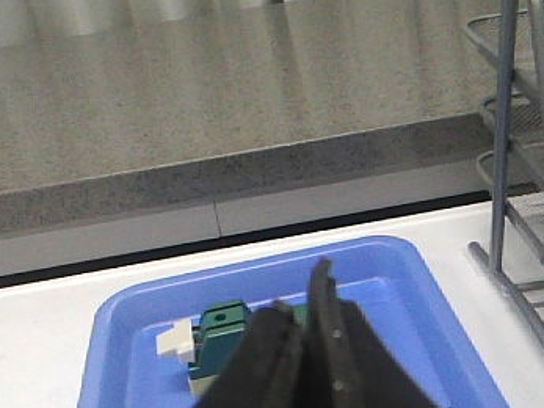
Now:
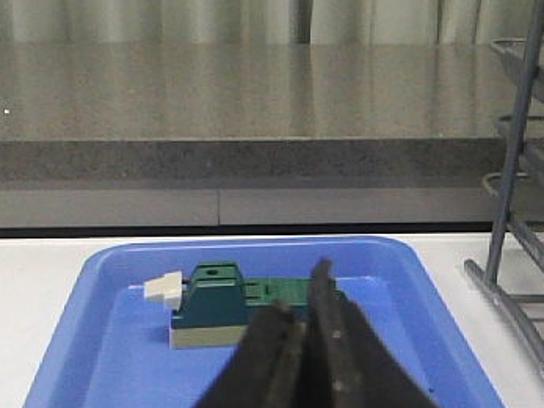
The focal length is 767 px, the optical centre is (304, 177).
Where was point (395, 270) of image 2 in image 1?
[399, 268]
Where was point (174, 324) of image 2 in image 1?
[192, 374]
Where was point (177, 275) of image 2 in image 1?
[187, 323]
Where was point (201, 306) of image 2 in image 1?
[215, 356]
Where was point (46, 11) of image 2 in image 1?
[11, 14]
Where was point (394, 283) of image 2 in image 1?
[401, 285]
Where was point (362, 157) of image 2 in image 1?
[353, 151]
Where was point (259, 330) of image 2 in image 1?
on the gripper
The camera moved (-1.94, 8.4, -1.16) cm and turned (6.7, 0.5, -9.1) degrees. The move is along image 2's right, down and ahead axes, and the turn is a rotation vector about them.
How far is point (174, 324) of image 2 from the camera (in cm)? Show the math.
Match in image 1: (192, 374)
Lens distortion: small
Corrected for the turn = (192, 374) rotated by (-6.7, -0.5, 9.1) degrees = (143, 451)
Disparity in y = 451 − 324 = 127 px
Pixels from centre = 451 − 177 = 274 px
Depth = (focal length × move down − pixels from centre × move ahead) / disparity = (767 × 8.4 − 274 × (-1.16)) / 127 = (6442.8 − (-317.84)) / 127 = 6760.64 / 127 = 53.2 cm
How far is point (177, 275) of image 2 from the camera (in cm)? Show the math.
Match in image 1: (187, 323)
Lens distortion: small
Corrected for the turn = (187, 323) rotated by (-6.7, -0.5, 9.1) degrees = (147, 397)
Disparity in y = 397 − 275 = 122 px
Pixels from centre = 397 − 177 = 220 px
Depth = (focal length × move down − pixels from centre × move ahead) / disparity = (767 × 8.4 − 220 × (-1.16)) / 122 = (6442.8 − (-255.2)) / 122 = 6698 / 122 = 54.9 cm
